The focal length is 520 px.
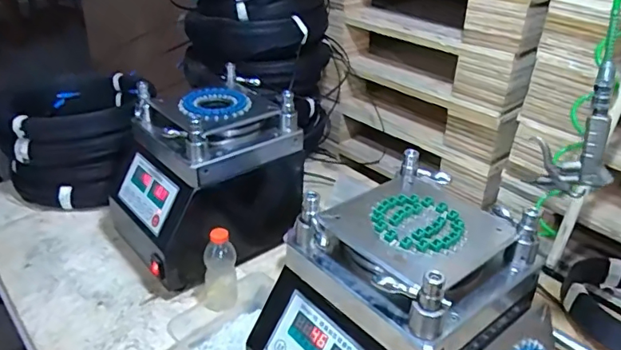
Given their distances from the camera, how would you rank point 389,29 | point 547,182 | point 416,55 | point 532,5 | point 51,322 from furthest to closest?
1. point 416,55
2. point 389,29
3. point 532,5
4. point 51,322
5. point 547,182

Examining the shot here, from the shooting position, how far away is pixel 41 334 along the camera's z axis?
79.0 centimetres

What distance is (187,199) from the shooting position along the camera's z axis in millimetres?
793

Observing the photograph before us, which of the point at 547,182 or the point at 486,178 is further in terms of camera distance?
the point at 486,178

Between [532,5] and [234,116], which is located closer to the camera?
[234,116]

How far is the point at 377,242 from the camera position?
559mm

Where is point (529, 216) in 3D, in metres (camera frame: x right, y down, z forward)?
(0.244, 0.046, 0.574)

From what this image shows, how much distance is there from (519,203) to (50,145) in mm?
945

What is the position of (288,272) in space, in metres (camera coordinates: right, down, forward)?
(-0.027, 0.121, 0.638)

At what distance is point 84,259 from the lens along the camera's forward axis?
0.946 meters

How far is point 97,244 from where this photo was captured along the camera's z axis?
3.222 feet

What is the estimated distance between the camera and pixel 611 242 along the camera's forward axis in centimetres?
93.0

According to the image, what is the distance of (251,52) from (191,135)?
36.5cm

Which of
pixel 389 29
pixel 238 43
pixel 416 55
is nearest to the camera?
pixel 238 43

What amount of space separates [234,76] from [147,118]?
18.6cm

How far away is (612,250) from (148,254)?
82.0 cm

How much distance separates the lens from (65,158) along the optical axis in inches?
40.59

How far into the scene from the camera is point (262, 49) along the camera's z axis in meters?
1.084

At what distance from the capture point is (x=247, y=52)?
3.523 feet

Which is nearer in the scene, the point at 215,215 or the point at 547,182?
the point at 547,182

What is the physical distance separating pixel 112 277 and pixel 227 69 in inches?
16.95

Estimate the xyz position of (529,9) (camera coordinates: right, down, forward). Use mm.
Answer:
(398, -301, 939)

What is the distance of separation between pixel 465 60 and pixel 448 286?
2.205ft
